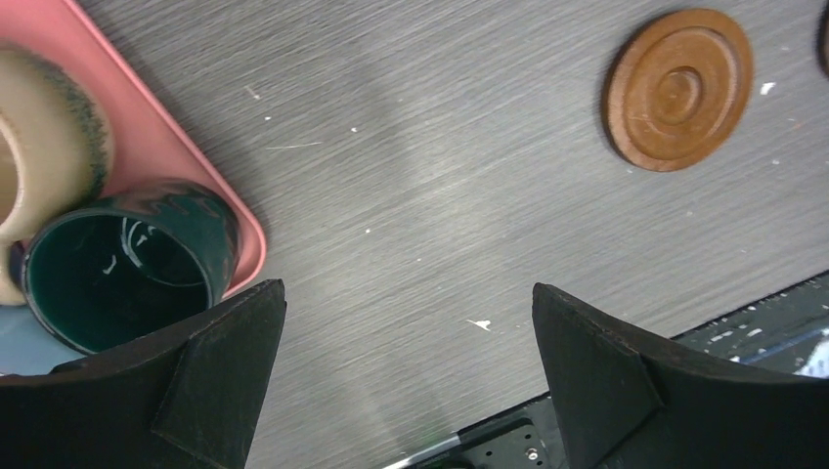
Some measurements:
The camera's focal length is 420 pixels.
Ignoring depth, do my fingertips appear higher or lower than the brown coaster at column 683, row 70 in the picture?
Lower.
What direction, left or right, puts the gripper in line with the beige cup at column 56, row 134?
Left.
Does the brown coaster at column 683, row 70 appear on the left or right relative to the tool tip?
Right.
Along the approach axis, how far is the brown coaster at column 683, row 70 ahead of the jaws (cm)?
~19.6cm.
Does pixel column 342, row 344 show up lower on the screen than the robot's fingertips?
Yes.
